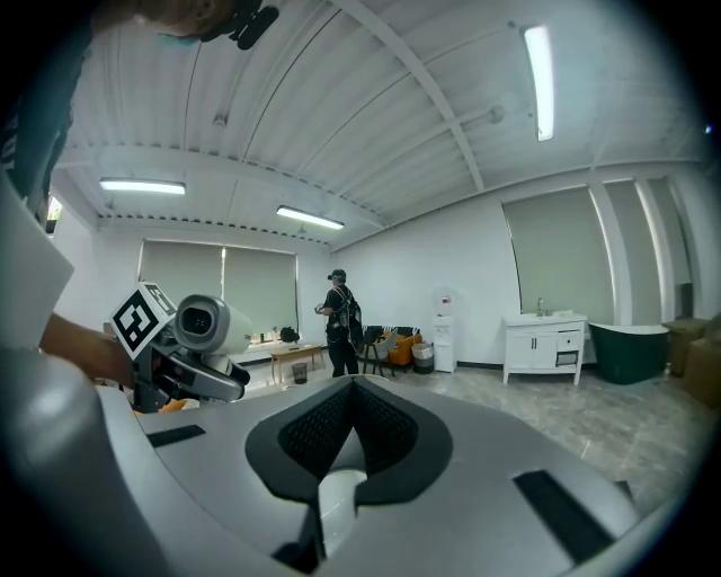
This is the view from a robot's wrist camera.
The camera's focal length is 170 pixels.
What's the distance to pixel (344, 145) from the camera position in m? 1.47 m or so.
Which one is more in the foreground, pixel (468, 214) or pixel (257, 266)? Pixel (468, 214) sits closer.
So how far is pixel (344, 145) from pixel (480, 356) in m? My estimate is 3.22 m.
Say the depth of pixel (480, 356). Give it in m. Roughly 2.09 m from the viewpoint.
I'd like the distance from the camera to pixel (483, 193). Give it in m. 2.04 m or so.
Find the distance between pixel (419, 326) and pixel (257, 266). Give it in m. Just about 3.45 m.
